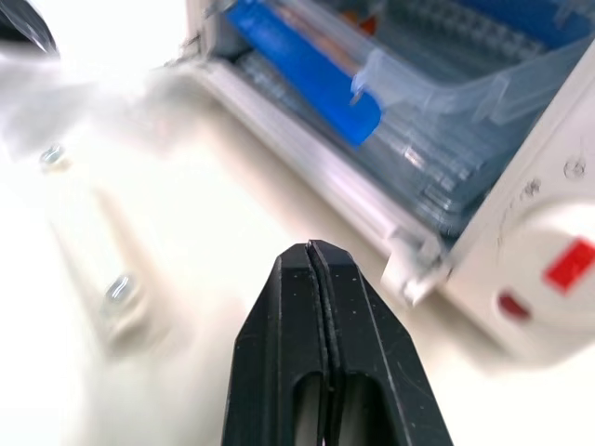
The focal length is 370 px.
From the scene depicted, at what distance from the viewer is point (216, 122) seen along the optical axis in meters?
0.291

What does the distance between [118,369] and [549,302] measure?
0.173 metres

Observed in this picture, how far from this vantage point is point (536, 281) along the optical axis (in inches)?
5.00

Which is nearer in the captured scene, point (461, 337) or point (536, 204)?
point (536, 204)

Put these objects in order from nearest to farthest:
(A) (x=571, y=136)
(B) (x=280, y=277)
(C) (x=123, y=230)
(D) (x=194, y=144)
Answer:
(B) (x=280, y=277)
(A) (x=571, y=136)
(C) (x=123, y=230)
(D) (x=194, y=144)

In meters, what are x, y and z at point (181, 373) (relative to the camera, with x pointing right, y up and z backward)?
(-0.048, -0.066, -0.159)

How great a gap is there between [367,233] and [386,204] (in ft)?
0.057

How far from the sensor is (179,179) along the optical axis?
0.246 m

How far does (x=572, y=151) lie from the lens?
109mm

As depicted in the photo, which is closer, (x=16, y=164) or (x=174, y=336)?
(x=174, y=336)

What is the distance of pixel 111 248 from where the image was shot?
197mm

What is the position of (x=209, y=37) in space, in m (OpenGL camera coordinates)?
(-0.061, 0.138, -0.271)

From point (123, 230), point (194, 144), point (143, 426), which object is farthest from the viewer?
point (194, 144)

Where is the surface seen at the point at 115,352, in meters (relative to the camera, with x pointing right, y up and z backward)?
(-0.079, -0.058, -0.163)

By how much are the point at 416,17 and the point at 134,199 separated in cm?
27.0

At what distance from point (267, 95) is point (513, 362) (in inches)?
8.24

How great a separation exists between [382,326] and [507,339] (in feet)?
0.398

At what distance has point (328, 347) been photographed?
0.060m

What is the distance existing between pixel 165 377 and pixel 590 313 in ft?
0.526

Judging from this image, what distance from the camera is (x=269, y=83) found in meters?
0.264

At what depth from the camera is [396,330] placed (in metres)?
0.064

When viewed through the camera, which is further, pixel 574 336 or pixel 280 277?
pixel 574 336

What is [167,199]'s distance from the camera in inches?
9.16
